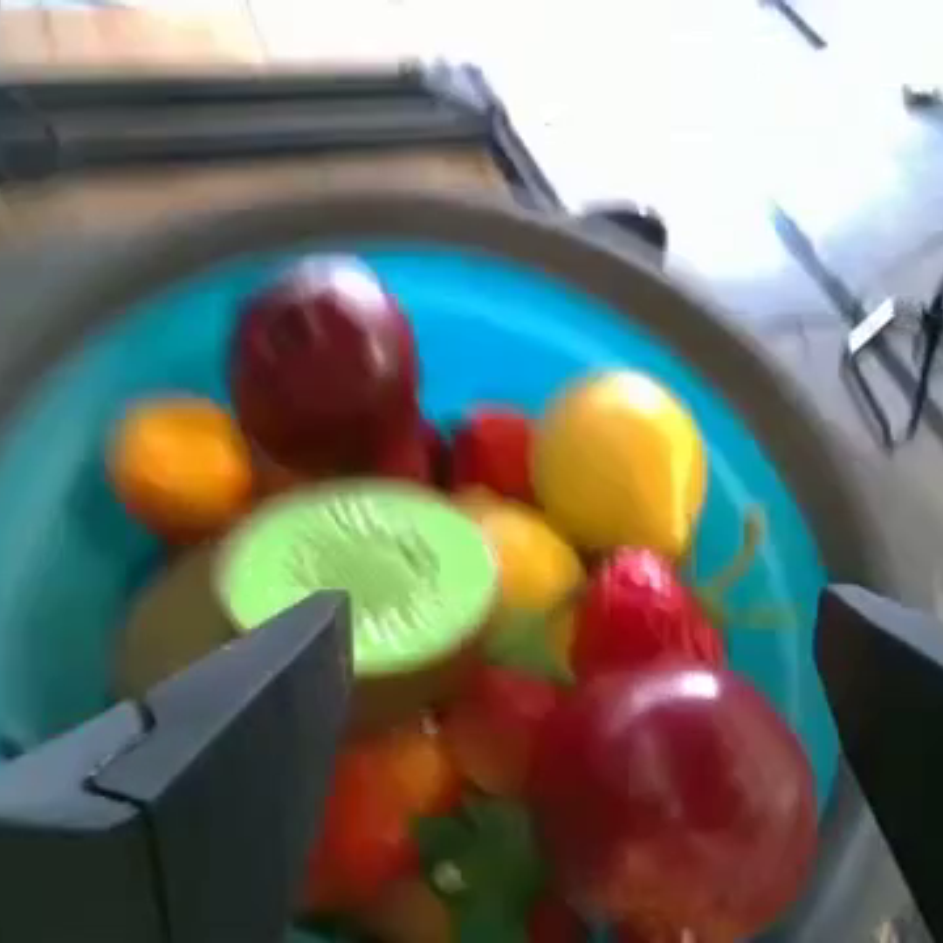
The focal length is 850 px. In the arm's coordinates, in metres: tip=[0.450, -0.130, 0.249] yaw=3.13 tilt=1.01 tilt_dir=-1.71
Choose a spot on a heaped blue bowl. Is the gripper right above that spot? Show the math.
Heaped blue bowl: pixel (9, 629)
Where the gripper would land: (521, 748)
Offset right in the picture ≈ -0.095 m
Offset up in the picture ≈ 0.021 m
Picture right, in the arm's axes = (cos(yaw), sin(yaw)) = (cos(3.13), sin(3.13)) = (-1.000, 0.012)
Picture up, in the arm's axes = (-sin(yaw), cos(yaw)) = (-0.012, -1.000)
Move = offset right · picture right + offset up · picture up = -0.095 · (-1.000, 0.012) + 0.021 · (-0.012, -1.000) = (0.095, -0.022) m
New position = tip + move = (0.450, -0.130) + (0.095, -0.022) = (0.545, -0.152) m
Length of the move = √(0.095² + (-0.022)²) = 0.098 m
Lined up (within 0.02 m)? 0.098 ≥ 0.02, so no
